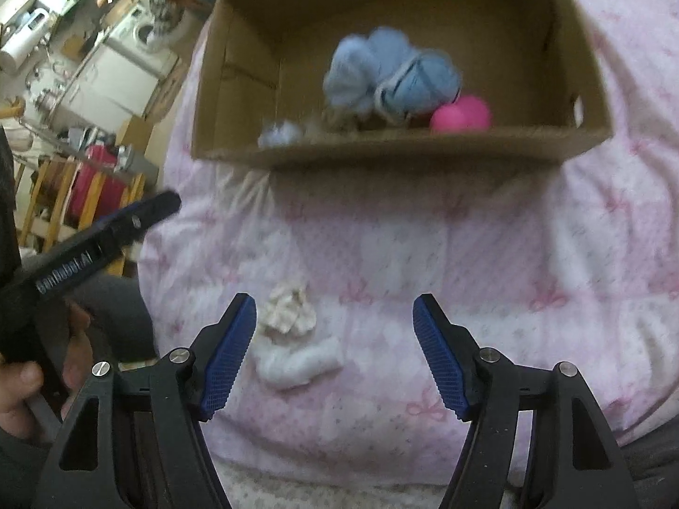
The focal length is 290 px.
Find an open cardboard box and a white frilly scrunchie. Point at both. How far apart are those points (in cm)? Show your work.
Open cardboard box: at (255, 18), depth ≈ 24.8 cm
White frilly scrunchie: at (289, 313), depth ≈ 19.9 cm
Difference in the image plane ≈ 29.7 cm
Depth difference = 24.8 − 19.9 = 4.9 cm
Total distance = √(difference in the image plane² + depth difference²) = √(29.7² + 4.9²) = 30.1 cm
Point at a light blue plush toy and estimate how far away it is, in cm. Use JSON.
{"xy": [386, 74], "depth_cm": 18.7}
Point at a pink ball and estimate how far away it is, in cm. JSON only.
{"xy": [463, 114], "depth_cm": 17.4}
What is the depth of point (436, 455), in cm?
12.0
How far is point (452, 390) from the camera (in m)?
0.069
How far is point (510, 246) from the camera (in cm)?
16.1
